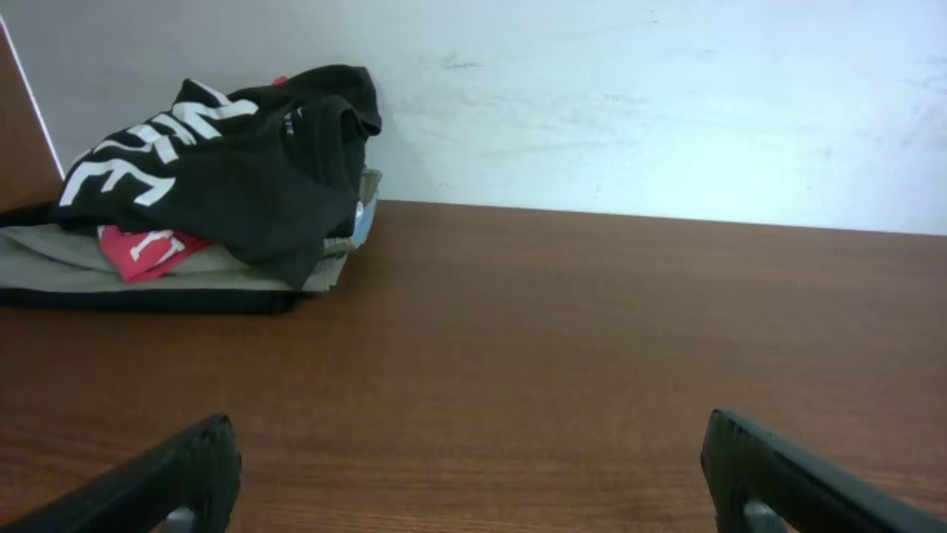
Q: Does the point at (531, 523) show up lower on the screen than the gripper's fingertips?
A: yes
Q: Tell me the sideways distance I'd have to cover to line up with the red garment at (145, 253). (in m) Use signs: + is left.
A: 0.263
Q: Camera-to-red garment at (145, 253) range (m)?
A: 0.378
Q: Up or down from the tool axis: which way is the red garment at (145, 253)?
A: down
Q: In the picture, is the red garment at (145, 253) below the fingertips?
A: no
